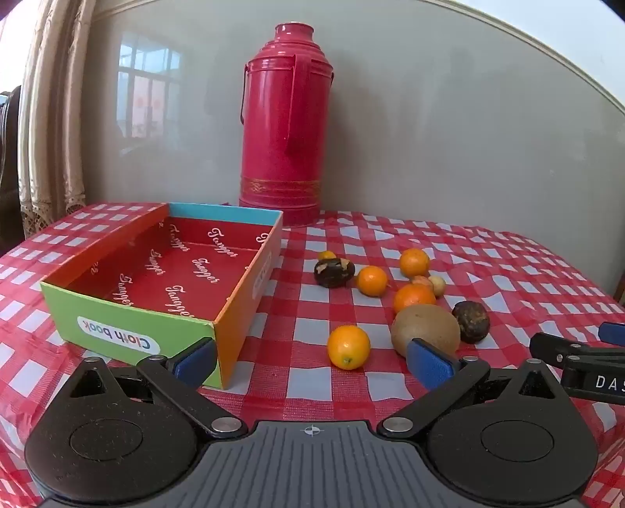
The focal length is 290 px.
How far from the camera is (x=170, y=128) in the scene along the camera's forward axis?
543 millimetres

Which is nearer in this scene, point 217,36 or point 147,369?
point 147,369

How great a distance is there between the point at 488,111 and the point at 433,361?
0.666m

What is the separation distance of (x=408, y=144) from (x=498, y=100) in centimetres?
27.0

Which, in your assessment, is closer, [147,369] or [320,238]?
[147,369]

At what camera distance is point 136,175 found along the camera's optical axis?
58.6cm

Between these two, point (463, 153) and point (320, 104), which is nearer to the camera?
point (320, 104)

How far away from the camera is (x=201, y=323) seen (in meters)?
0.149

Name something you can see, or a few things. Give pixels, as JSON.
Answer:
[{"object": "smallest orange", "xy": [326, 255]}]

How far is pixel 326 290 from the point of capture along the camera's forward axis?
31.1cm

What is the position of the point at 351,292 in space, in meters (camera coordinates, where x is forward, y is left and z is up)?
(0.311, -0.042, -0.024)

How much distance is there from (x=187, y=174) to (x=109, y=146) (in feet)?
0.807

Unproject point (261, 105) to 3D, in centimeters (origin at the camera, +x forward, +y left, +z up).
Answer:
(40.1, 7.9, 25.7)

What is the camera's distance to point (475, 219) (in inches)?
24.27

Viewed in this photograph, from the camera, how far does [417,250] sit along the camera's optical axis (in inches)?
13.76

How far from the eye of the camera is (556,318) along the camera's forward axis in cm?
28.0

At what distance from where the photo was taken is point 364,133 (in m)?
0.551

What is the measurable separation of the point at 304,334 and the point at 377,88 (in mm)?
522
